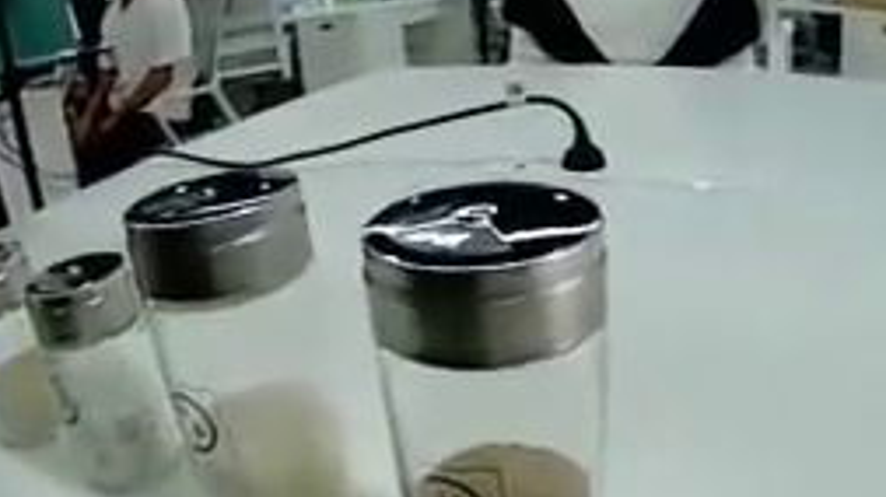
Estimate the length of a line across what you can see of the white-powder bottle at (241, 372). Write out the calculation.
Physical size ~ 4.6 cm
Edges: (168, 387), (320, 357)
Apparent size = sqrt((320 - 168)**2 + (387 - 357)**2) = 155 px
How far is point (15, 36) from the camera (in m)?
1.595
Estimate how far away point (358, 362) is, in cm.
35.3
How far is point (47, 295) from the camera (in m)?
0.239
